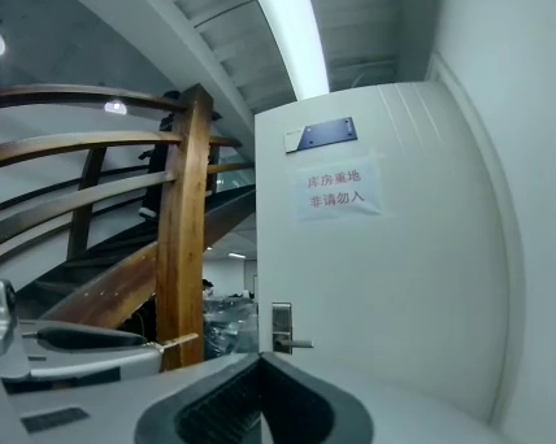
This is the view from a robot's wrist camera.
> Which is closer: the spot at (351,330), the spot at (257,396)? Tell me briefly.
Closer: the spot at (257,396)
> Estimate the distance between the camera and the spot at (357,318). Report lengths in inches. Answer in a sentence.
Its depth is about 21.5 in.
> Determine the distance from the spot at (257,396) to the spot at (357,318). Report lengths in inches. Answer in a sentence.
They're about 22.3 in apart.
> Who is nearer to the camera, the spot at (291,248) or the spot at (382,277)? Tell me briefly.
The spot at (382,277).
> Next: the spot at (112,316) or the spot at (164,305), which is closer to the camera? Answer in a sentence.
The spot at (112,316) is the nearer one.
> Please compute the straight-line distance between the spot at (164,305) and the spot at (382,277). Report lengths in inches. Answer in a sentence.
They're about 32.1 in apart.
